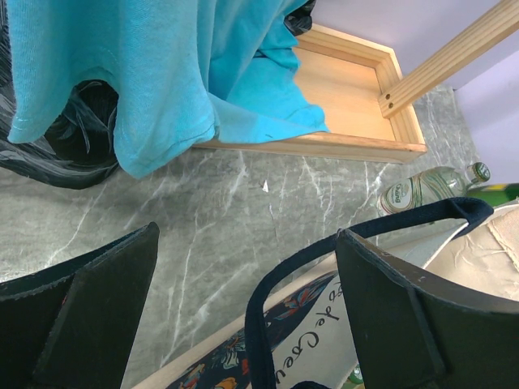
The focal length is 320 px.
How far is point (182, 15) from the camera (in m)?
0.143
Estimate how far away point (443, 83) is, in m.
0.800
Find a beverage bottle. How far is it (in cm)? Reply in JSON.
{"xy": [440, 182], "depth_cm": 44.7}
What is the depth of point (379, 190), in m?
0.564
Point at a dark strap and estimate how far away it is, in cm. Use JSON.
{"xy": [473, 210], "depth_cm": 22.3}
